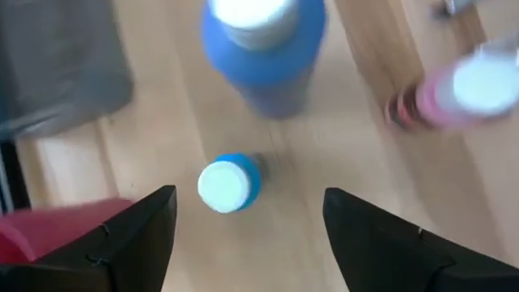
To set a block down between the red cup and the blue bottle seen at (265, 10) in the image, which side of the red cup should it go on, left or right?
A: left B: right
B
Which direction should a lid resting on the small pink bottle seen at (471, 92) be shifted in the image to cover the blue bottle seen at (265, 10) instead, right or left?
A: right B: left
B
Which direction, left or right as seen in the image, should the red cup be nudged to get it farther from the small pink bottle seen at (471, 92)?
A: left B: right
A
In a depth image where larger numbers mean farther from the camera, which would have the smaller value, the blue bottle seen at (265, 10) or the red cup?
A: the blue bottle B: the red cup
A
